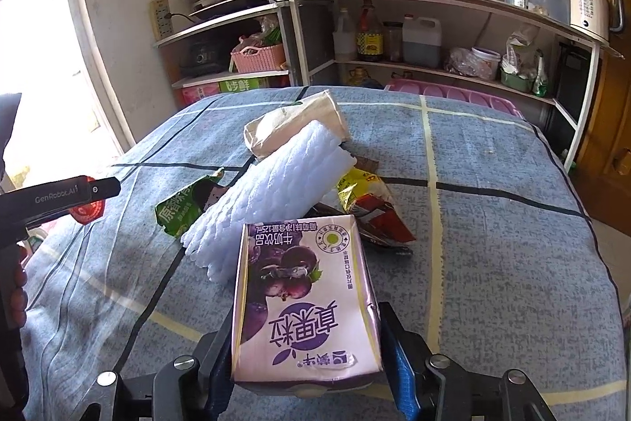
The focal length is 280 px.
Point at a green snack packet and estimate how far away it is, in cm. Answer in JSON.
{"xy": [185, 208], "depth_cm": 18.4}
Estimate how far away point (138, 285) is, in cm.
16.9
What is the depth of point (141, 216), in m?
0.220
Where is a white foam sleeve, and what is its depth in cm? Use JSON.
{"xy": [266, 190], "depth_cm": 13.4}
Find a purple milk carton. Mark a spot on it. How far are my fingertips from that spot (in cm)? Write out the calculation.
Where the fingertips would meet: pixel (310, 316), depth: about 12.9 cm
Purple milk carton: pixel (306, 302), depth: about 9.6 cm
Ahead = object depth - fingertip depth = 9.6 - 12.9 = -3.3 cm
Right of the fingertips: about -0.2 cm
Down from the fingertips: about -1.5 cm
Total distance = sqrt(ahead^2 + right^2 + down^2) = sqrt((-3.3)^2 + (-0.2)^2 + (-1.5)^2) = 3.6 cm
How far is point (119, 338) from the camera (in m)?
0.142
